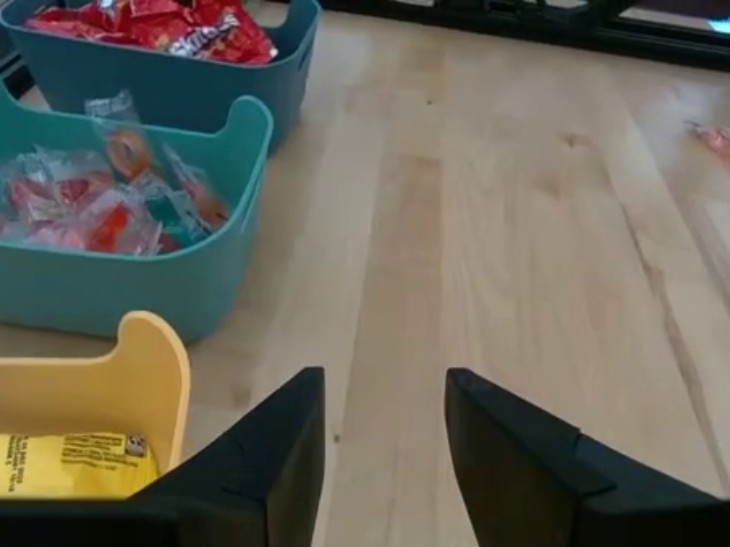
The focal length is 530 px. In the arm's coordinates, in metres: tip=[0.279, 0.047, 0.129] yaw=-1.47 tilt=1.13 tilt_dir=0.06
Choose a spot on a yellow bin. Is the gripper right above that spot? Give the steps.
Yellow bin: at (120, 394)
Going straight down, the gripper lands: below the image
Error right in the image ≈ -0.094 m
Error up in the image ≈ 0.055 m
Image right, in the arm's axes = (cos(yaw), sin(yaw)) = (cos(-1.47), sin(-1.47)) = (0.101, -0.995)
Image up, in the arm's axes = (-sin(yaw), cos(yaw)) = (0.995, 0.101)
Move = error right × image right + error up × image up = -0.094 × (0.101, -0.995) + 0.055 × (0.995, 0.101) = (0.045, 0.099) m
Target = tip + move = (0.279, 0.047) + (0.045, 0.099) = (0.324, 0.146) m
Distance to move = √(0.045² + 0.099²) = 0.109 m
Lined up (within 0.02 m)? 0.109 ≥ 0.02, so no
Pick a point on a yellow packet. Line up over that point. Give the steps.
Yellow packet: at (83, 463)
Going straight down, the gripper lands: below the image
Error right in the image ≈ -0.105 m
Error up in the image ≈ 0.033 m
Image right, in the arm's axes = (cos(yaw), sin(yaw)) = (cos(-1.47), sin(-1.47)) = (0.101, -0.995)
Image up, in the arm's axes = (-sin(yaw), cos(yaw)) = (0.995, 0.101)
Move = error right × image right + error up × image up = -0.105 × (0.101, -0.995) + 0.033 × (0.995, 0.101) = (0.022, 0.108) m
Target = tip + move = (0.279, 0.047) + (0.022, 0.108) = (0.301, 0.155) m
Distance to move = √(0.022² + 0.108²) = 0.110 m
Lined up to begin with (within 0.02 m)? 0.110 ≥ 0.02, so no
